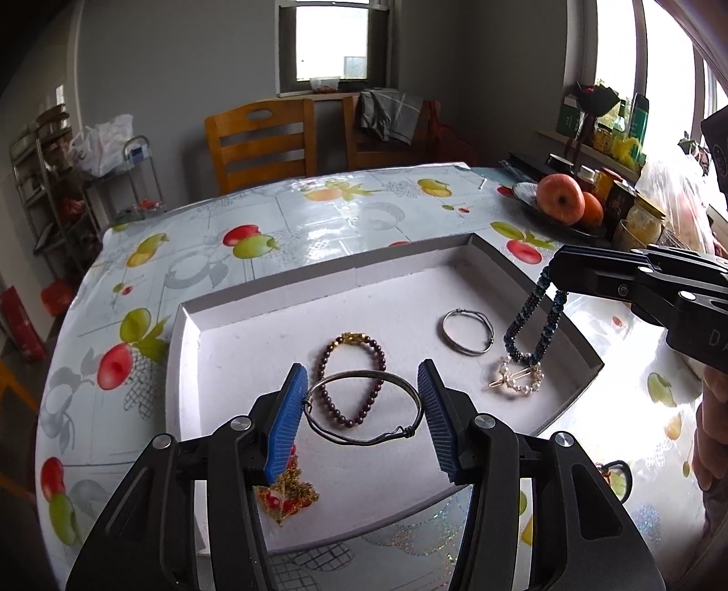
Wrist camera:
white shallow tray pixel: x=319, y=291
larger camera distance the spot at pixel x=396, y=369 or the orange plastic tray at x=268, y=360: not visible
apple visible: yes
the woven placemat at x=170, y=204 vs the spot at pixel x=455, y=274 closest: not in the image
the pearl clip at x=517, y=380 / the spot at pixel x=498, y=236 distance: 238 mm
measured depth of the spot at pixel x=460, y=308: 242 mm
